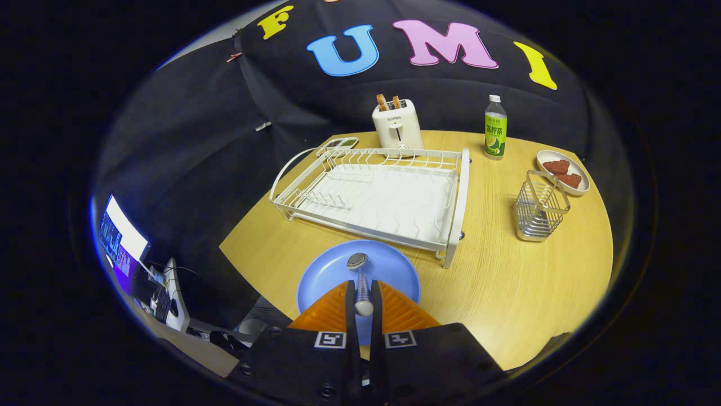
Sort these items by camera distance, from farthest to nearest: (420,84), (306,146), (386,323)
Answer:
1. (306,146)
2. (420,84)
3. (386,323)

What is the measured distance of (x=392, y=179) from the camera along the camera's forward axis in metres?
0.440

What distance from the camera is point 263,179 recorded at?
85.0 centimetres

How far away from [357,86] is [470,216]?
2.337 feet

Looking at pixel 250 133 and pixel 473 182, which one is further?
pixel 250 133

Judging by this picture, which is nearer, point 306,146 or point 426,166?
point 426,166

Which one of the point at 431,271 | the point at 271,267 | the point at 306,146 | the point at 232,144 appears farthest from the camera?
the point at 306,146

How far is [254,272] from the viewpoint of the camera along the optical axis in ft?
1.166

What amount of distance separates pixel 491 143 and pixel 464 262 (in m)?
0.372

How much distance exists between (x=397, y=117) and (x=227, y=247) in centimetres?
67.3

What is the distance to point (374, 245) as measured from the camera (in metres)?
0.290

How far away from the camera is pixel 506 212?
0.286m

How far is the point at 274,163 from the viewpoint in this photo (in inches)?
34.36

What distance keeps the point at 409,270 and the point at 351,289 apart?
149 mm

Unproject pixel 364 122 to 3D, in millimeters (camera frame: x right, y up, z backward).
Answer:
(-6, 461, -754)

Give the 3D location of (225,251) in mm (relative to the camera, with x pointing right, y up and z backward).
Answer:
(-452, -153, -454)

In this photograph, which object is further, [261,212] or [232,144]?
[232,144]

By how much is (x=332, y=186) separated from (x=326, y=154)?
13.1cm

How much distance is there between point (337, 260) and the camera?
11.90 inches

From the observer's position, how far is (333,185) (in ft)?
1.624

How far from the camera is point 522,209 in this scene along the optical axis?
233 millimetres

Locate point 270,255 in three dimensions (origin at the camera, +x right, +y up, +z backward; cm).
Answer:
(-22.6, -12.1, -38.2)

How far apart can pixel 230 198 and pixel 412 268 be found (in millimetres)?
902
